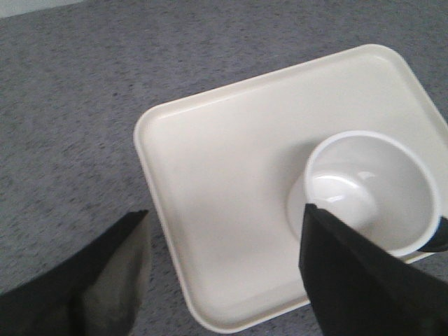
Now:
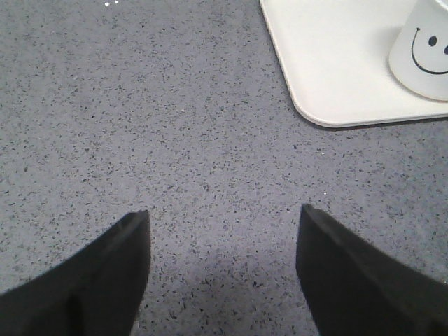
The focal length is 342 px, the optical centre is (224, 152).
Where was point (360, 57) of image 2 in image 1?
[259, 208]
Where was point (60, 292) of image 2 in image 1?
on the gripper
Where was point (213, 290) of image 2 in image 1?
out of view
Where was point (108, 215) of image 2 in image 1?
out of view
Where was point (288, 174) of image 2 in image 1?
out of view
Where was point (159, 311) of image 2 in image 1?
out of view
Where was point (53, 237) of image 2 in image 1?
out of view
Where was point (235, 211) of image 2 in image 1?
out of view
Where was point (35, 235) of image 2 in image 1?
out of view
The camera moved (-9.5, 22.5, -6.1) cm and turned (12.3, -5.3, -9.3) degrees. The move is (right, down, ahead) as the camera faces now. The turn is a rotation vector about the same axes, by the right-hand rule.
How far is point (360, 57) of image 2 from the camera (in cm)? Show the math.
In image 1: (259, 208)
Lens distortion: small
With the camera's turn undone = (259, 208) rotated by (-12.3, 5.3, 9.3) degrees = (278, 297)
Parallax in y = 297 - 57 = 240 px
Pixels from centre = 297 - 152 = 145 px
Depth = (focal length · move down - pixels from centre · move ahead) / parallax = (342 · 22.5 - 145 · (-6.1)) / 240 = (7695 - (-884.5)) / 240 = 8579.5 / 240 = 35.7 cm
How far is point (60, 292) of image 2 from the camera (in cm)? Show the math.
In image 1: it moves with the camera, so can't triangulate
Depth ≈ 6.8 cm
